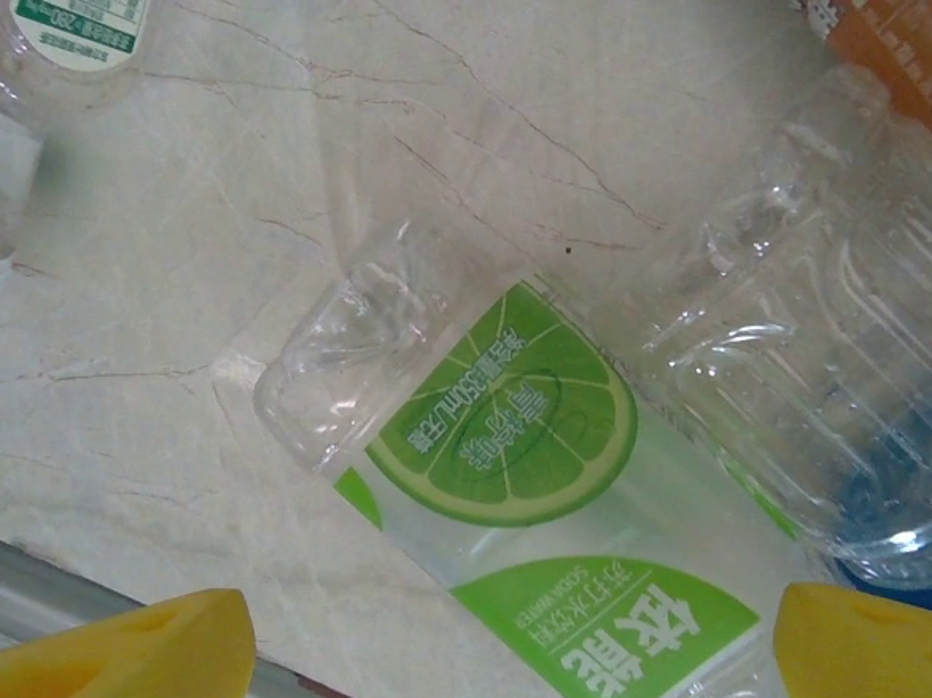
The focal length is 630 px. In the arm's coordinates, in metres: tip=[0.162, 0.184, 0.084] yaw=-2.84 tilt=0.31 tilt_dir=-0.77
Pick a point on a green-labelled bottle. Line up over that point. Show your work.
Green-labelled bottle: pixel (524, 461)
Spot straight below the gripper: (526, 561)
Gap right in the picture ≈ 0.000 m
Gap up in the picture ≈ 0.019 m
Picture right, in the arm's axes = (cos(yaw), sin(yaw)) = (cos(-2.84), sin(-2.84)) = (-0.955, -0.297)
Picture up, in the arm's axes = (-sin(yaw), cos(yaw)) = (0.297, -0.955)
Move = gap right × picture right + gap up × picture up = 0.000 × (-0.955, -0.297) + 0.019 × (0.297, -0.955) = (0.006, -0.018) m
Goal = tip + move = (0.162, 0.184) + (0.006, -0.018) = (0.168, 0.166) m
Length of the move = √(0.006² + (-0.018)²) = 0.019 m
Lined up before the move (within 0.02 m)? 0.019 < 0.02, so yes
